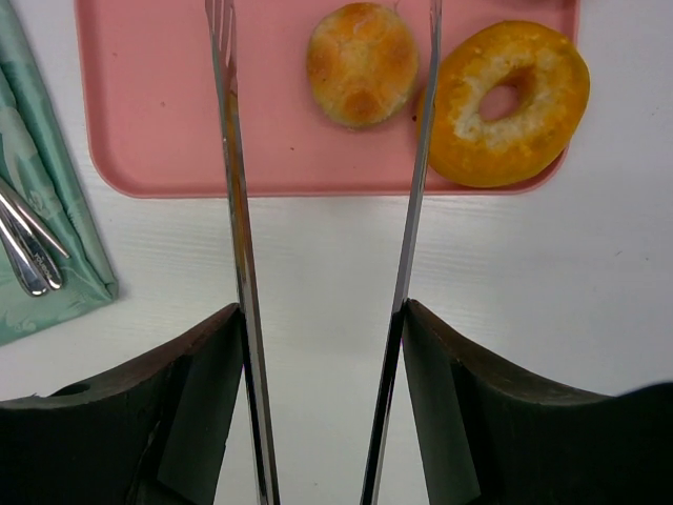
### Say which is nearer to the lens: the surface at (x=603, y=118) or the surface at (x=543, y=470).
The surface at (x=543, y=470)

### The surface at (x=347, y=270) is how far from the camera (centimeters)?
Around 28.6 cm

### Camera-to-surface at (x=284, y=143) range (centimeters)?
Around 27.2 cm

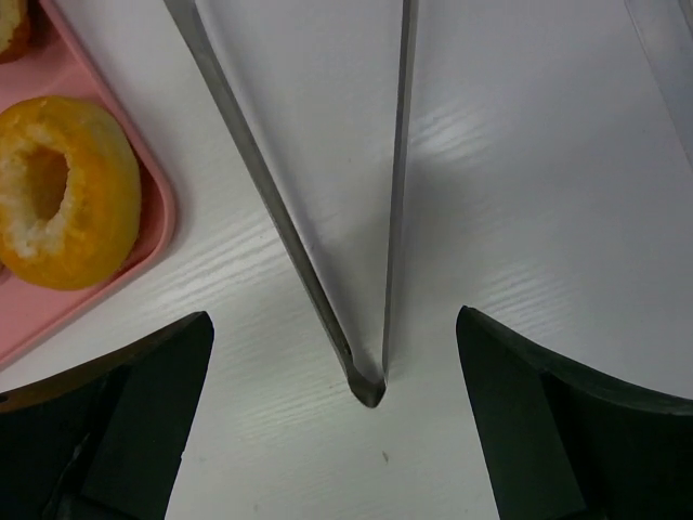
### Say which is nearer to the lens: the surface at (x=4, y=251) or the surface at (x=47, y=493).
The surface at (x=47, y=493)

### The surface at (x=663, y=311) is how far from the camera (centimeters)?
Around 20.4 cm

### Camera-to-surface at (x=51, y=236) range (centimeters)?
Around 20.5 cm

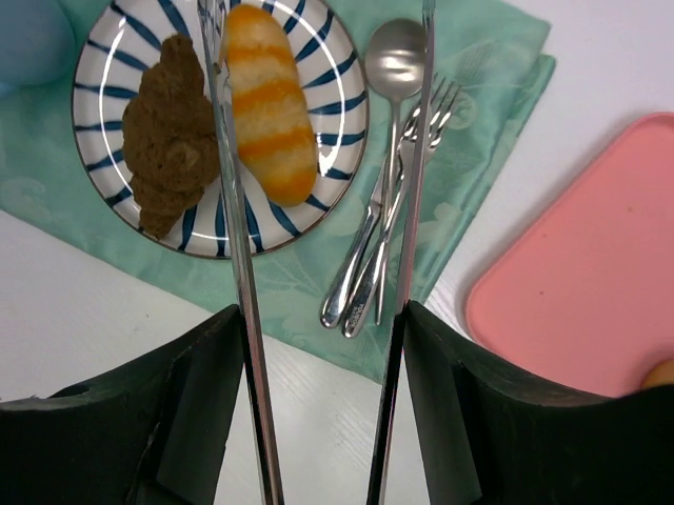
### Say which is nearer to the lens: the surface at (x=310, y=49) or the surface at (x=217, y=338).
The surface at (x=217, y=338)

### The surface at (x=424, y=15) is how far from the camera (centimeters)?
Around 28.2 cm

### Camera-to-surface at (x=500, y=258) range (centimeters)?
Around 30.6 cm

